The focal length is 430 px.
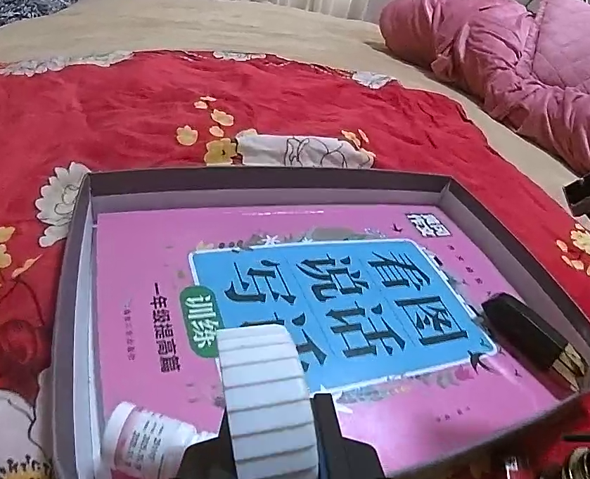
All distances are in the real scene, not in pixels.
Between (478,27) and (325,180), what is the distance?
80.6 cm

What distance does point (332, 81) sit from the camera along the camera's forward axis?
0.64m

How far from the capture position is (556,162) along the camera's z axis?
0.71m

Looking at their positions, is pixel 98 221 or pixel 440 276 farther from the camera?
pixel 440 276

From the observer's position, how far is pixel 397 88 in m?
0.65

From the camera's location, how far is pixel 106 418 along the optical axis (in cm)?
15.9

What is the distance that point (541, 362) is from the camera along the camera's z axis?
0.758 feet

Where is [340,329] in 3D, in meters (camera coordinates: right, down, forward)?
(0.025, 0.049, 0.232)

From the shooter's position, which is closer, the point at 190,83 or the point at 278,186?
the point at 278,186

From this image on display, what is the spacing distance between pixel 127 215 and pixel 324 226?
0.458 feet

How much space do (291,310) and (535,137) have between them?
754 mm

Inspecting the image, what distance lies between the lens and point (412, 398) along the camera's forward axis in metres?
0.20

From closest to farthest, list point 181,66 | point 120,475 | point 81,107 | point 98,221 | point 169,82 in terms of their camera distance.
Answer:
point 120,475
point 98,221
point 81,107
point 169,82
point 181,66

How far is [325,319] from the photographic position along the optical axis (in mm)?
237

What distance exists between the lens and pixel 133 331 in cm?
20.3

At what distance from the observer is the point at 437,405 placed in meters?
0.20

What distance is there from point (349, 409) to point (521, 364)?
0.410ft

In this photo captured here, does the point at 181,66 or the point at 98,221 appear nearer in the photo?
the point at 98,221

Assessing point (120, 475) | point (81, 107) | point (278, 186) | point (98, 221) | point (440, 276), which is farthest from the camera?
point (81, 107)

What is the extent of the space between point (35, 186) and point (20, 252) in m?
0.07

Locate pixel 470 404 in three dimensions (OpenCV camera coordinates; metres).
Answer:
(0.095, 0.086, 0.205)

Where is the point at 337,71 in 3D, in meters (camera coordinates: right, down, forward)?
(0.074, -0.295, 0.713)

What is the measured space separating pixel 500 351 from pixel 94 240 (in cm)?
26.4
